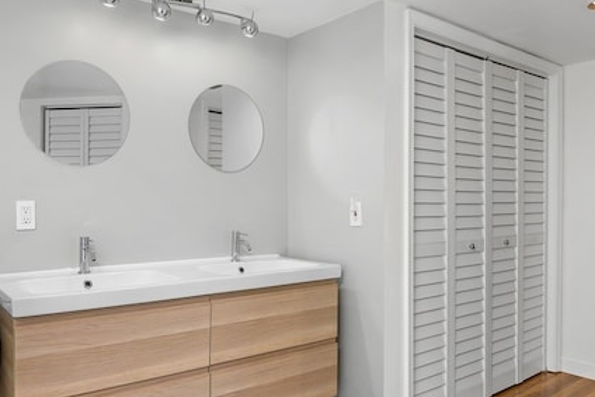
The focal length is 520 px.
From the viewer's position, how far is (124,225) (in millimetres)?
2533

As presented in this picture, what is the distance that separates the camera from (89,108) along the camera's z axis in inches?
96.0

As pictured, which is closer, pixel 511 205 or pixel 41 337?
pixel 41 337

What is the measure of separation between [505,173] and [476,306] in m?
0.88

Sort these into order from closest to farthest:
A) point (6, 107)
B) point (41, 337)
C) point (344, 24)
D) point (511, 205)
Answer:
point (41, 337), point (6, 107), point (344, 24), point (511, 205)

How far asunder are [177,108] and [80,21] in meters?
0.60

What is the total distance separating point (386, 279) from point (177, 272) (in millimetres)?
1028

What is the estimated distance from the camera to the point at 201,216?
2.81m

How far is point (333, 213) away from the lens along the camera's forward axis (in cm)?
287

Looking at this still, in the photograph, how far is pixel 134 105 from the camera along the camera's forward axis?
2569mm

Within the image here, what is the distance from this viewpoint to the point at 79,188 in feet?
7.89

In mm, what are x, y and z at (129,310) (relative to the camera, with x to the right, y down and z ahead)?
(-650, 435, 2008)

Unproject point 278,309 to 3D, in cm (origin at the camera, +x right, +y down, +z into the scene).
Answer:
(-9, 53, 247)

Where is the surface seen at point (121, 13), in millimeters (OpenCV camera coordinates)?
(-855, -898, 2530)

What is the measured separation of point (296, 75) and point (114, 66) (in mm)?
1073

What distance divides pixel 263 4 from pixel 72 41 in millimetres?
933

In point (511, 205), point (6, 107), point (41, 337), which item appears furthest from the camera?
point (511, 205)

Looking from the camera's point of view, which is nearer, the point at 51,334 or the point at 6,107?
the point at 51,334

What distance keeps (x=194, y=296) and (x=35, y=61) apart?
49.5 inches

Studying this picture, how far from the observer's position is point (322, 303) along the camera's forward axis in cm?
264

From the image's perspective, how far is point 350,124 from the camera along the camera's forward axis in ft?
9.09

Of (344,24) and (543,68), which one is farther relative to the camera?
(543,68)

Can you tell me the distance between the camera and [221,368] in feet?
7.43
